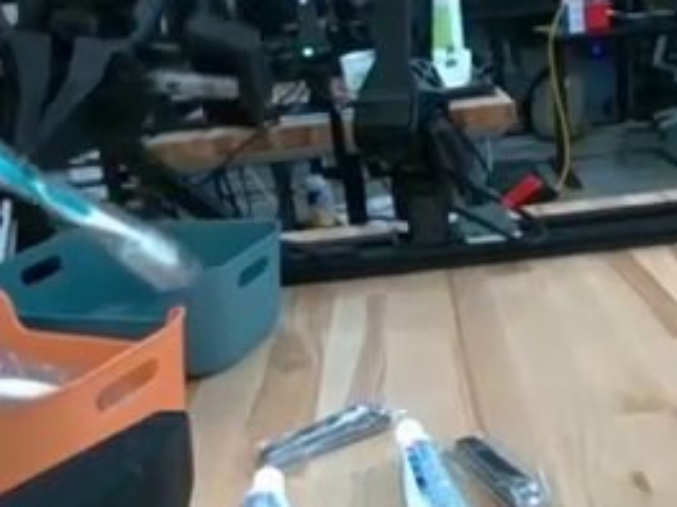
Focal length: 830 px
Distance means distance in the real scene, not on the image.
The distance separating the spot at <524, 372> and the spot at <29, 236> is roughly 468 mm.
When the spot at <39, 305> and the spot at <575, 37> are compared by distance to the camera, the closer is the spot at <39, 305>.
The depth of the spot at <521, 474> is 401 mm.
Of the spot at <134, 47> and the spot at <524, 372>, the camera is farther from the spot at <524, 372>.
